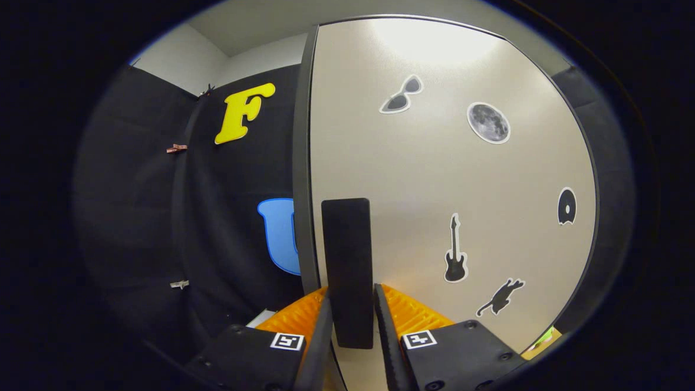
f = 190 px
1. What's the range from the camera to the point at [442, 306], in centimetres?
11.5
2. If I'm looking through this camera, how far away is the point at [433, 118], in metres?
0.129
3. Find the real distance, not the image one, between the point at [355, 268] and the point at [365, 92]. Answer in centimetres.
15.5
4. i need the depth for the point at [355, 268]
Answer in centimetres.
10.7
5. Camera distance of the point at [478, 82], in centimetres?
12.0
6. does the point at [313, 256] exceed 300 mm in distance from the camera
No.
